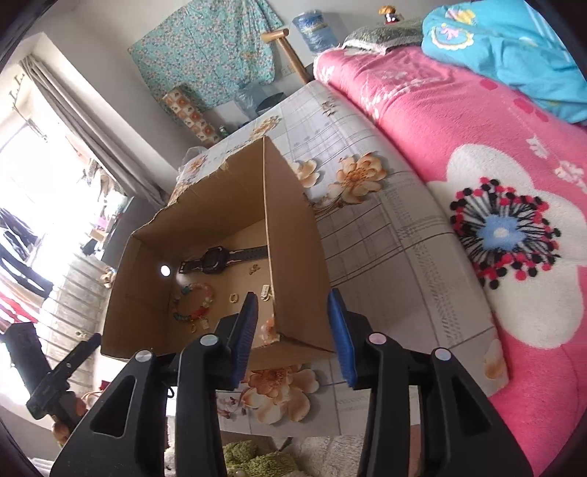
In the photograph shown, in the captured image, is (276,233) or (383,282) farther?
(383,282)

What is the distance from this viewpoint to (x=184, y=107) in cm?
158.3

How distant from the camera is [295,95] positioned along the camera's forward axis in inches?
22.73

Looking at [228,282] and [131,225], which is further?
[131,225]

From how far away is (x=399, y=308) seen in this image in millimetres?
167

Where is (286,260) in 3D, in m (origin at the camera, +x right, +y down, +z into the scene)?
(-0.003, 0.012, 0.152)

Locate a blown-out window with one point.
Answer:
[33,191]

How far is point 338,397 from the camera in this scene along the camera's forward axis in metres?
0.162

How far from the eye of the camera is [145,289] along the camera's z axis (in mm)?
320

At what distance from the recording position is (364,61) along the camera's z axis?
430 mm

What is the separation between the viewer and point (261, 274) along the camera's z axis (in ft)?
0.924

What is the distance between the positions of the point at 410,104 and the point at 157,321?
536 mm

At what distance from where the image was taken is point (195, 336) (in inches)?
11.12

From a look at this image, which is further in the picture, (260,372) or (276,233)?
(260,372)

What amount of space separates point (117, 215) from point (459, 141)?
1931 millimetres

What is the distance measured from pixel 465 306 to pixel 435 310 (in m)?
0.027

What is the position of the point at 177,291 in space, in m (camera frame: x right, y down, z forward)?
(-0.200, 0.087, 0.356)

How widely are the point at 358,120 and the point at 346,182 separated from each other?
15.0cm
